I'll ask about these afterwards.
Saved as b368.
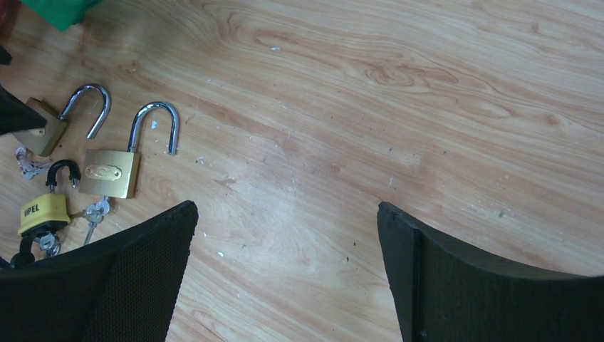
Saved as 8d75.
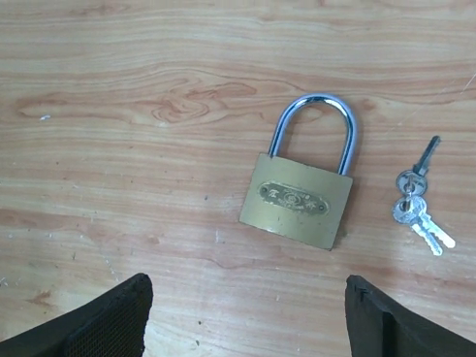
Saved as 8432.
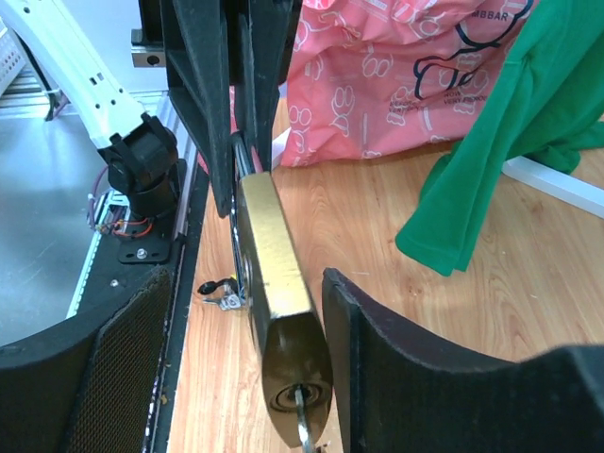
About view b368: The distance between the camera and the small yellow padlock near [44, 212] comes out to 0.328 m.
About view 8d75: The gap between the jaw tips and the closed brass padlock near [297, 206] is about 0.134 m.
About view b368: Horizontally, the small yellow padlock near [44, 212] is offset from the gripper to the left.
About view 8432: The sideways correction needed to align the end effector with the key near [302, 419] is 0.016 m to the right.
